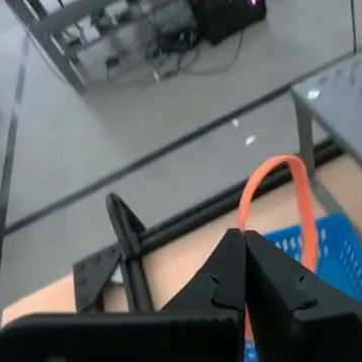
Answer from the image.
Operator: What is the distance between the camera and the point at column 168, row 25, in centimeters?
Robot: 240.7 cm.
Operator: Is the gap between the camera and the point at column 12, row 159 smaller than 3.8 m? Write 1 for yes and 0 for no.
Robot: 1
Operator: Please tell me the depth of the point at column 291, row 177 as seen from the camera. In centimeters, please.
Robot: 36.7 cm.
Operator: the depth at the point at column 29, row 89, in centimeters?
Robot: 283.3 cm.
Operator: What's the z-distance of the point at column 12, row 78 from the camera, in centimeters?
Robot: 310.8 cm.
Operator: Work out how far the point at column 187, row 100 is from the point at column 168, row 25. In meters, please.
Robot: 0.797 m.
